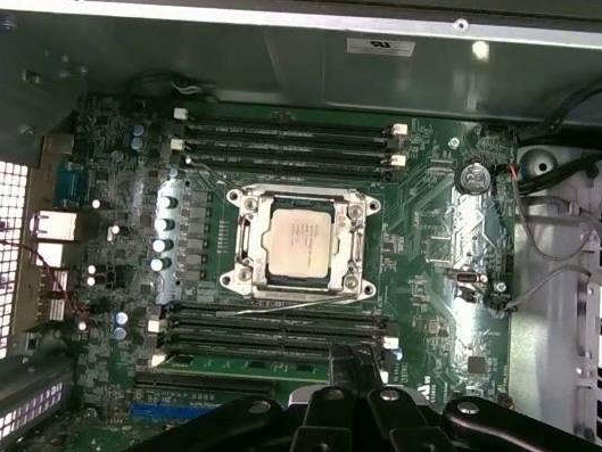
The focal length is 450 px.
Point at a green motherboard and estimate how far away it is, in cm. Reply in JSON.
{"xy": [184, 181], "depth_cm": 30.3}
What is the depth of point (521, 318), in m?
0.31
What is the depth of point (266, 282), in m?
0.29
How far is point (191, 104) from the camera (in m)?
0.31
